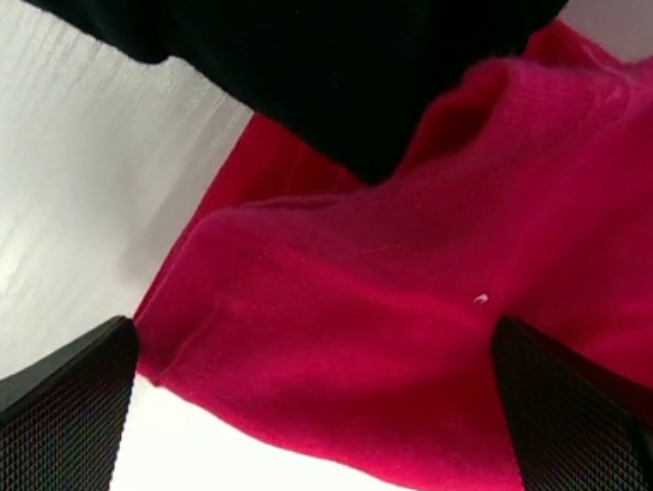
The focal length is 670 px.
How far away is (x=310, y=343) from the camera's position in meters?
0.137

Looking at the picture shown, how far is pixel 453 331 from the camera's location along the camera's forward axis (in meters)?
0.134

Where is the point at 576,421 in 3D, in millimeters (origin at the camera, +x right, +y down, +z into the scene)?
(40, 28, 106)

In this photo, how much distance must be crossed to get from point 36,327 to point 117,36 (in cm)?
12.5

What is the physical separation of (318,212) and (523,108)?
42mm

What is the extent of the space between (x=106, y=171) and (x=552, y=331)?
0.102 m

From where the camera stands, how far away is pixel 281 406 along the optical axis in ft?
0.482

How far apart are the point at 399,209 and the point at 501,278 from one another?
0.082ft

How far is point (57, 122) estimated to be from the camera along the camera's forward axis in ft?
0.485

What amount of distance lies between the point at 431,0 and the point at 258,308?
77 millimetres

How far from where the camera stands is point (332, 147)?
0.084 meters

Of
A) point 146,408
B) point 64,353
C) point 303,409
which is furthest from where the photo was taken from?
point 146,408

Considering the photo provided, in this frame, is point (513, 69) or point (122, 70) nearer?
point (513, 69)

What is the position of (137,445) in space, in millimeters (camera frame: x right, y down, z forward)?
(-58, 61, 205)

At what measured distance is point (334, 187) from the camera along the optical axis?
0.128m

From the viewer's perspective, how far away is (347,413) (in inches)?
5.79

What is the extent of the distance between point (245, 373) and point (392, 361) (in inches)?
1.23

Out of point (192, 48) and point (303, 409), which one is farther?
point (303, 409)

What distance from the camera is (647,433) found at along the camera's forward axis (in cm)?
8.5

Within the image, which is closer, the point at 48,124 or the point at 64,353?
the point at 64,353

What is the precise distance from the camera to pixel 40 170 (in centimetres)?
15.6

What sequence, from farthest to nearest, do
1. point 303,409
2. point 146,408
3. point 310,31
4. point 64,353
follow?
point 146,408, point 303,409, point 64,353, point 310,31

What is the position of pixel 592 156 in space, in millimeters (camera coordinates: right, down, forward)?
(43, -14, 109)
